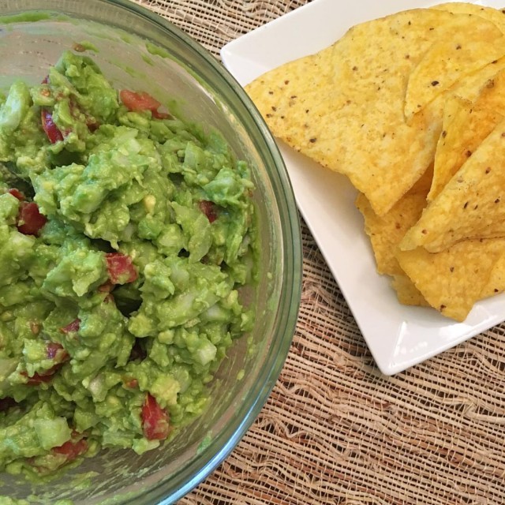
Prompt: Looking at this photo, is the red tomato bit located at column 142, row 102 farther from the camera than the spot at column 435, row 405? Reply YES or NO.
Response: NO

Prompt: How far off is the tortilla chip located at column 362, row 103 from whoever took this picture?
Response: 31.4 centimeters

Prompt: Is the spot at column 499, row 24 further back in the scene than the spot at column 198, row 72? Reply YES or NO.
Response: YES

